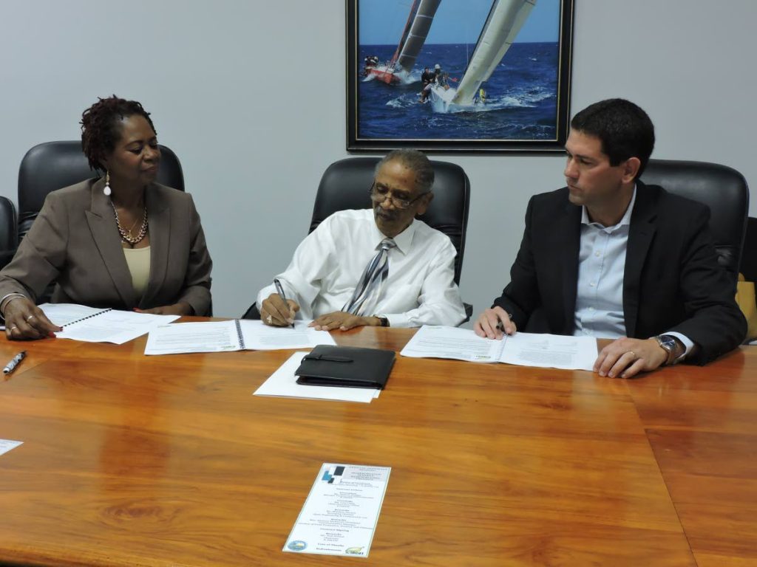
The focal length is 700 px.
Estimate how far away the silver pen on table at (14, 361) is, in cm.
153.4
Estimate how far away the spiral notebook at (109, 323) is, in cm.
188.5
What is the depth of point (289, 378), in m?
1.38
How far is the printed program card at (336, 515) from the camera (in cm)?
94.0
